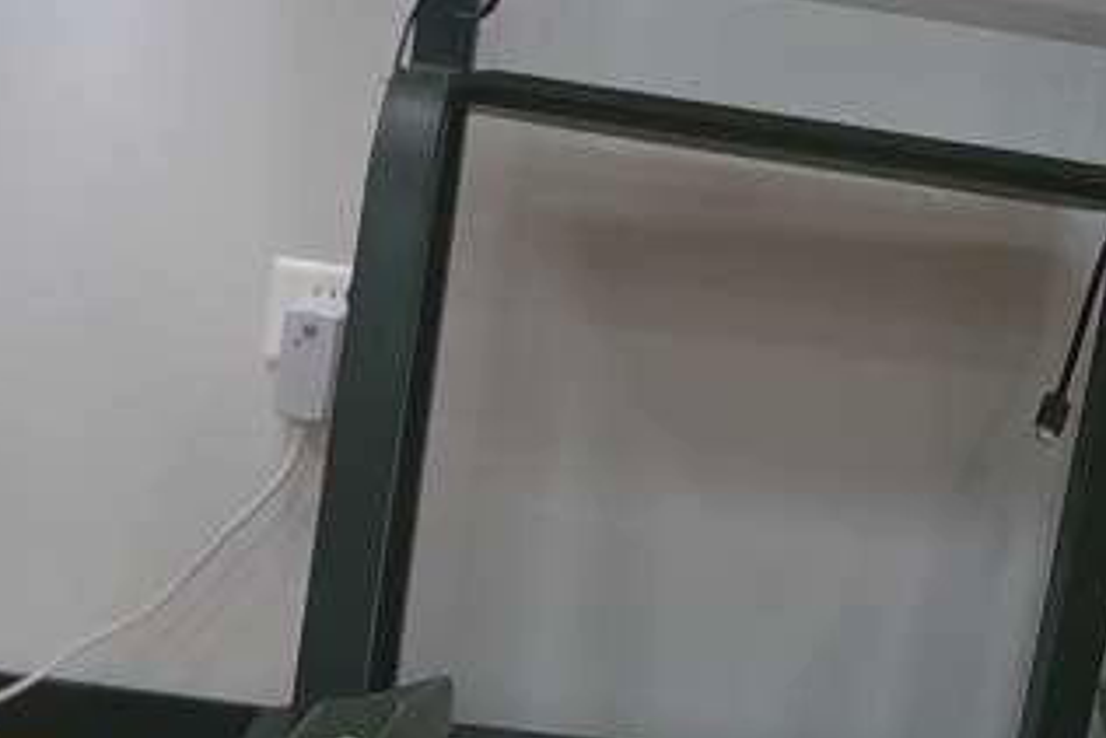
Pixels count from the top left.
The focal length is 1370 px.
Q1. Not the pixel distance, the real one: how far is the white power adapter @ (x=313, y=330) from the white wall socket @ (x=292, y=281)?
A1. about 0.050 m

